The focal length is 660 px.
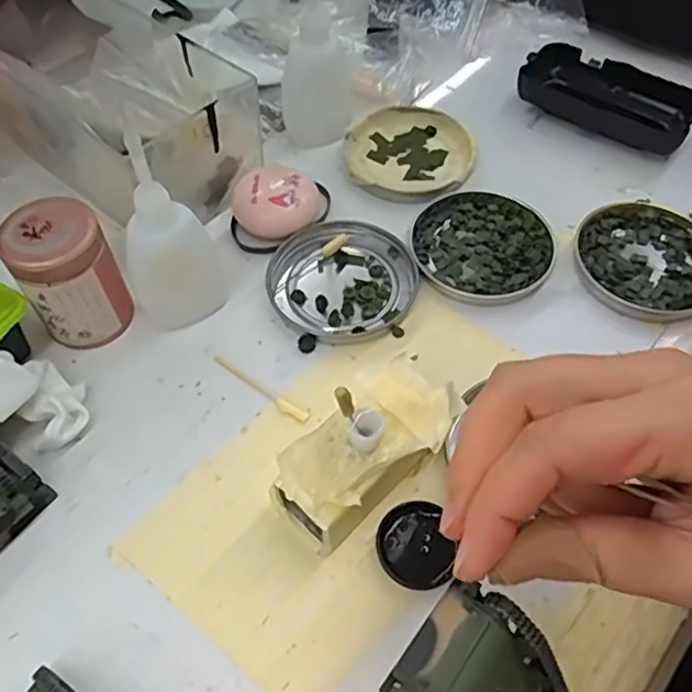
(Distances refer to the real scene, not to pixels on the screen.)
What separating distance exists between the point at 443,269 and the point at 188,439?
16.5 cm

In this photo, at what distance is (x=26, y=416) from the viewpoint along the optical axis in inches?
11.92

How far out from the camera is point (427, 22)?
47.7 cm

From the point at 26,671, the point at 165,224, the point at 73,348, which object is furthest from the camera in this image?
the point at 73,348

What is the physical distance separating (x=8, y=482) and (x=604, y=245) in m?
0.324

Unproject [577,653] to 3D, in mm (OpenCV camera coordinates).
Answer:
(89, 119, 256)

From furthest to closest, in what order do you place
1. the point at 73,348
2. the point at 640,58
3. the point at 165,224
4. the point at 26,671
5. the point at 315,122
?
the point at 640,58 > the point at 315,122 > the point at 73,348 > the point at 165,224 > the point at 26,671

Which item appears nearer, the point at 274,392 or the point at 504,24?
the point at 274,392

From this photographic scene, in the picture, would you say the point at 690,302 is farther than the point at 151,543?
Yes

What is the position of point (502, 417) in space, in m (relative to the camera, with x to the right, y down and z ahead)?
(0.045, 0.021, 0.190)

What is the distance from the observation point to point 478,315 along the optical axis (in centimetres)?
35.3

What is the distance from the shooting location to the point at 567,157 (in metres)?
0.424

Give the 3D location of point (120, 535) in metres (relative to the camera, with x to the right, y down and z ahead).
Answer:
(-0.097, 0.082, 0.285)

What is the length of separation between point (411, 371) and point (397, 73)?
240mm

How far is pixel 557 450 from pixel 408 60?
13.90 inches

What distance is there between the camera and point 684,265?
14.30 inches

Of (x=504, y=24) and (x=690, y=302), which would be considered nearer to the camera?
(x=690, y=302)

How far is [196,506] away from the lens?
0.294 m

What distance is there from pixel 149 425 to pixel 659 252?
0.955 ft

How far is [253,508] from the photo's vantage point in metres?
0.293

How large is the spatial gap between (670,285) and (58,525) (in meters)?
0.327

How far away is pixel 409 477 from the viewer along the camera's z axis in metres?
0.301

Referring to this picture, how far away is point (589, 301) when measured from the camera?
0.358 meters
